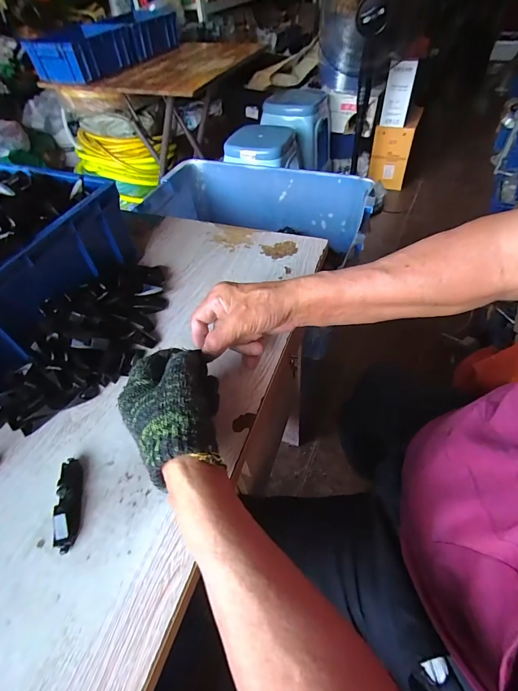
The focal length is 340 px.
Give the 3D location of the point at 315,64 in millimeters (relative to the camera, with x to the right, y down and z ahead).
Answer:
(313, -1561, 1840)

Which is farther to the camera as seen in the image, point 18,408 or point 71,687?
point 18,408

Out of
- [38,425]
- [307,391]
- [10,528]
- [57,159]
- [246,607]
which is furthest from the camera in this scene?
[57,159]

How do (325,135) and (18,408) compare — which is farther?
(325,135)

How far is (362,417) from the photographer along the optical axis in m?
0.998

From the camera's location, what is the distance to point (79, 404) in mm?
394

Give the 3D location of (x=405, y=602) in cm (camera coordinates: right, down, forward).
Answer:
(15.5, 27.2, 36.5)

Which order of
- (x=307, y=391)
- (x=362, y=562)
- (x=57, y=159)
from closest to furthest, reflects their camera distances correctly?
(x=362, y=562), (x=307, y=391), (x=57, y=159)

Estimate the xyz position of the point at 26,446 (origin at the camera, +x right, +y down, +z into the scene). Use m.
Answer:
(-0.249, 0.107, 0.365)

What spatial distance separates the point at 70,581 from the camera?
11.34 inches

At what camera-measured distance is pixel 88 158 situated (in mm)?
1702

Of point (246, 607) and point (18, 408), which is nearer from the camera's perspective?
point (246, 607)

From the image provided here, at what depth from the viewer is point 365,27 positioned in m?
1.314

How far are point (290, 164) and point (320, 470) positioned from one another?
4.466 ft

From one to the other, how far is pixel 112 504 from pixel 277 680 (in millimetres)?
197

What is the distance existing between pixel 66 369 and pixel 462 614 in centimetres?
45.4

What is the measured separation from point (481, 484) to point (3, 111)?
9.428ft

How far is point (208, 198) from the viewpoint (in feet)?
3.143

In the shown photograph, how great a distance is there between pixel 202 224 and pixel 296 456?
2.625ft

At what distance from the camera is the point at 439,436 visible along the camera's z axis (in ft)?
1.184

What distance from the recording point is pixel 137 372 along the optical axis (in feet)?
1.074

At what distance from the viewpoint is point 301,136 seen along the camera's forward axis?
1708 mm

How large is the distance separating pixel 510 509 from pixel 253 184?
34.34 inches
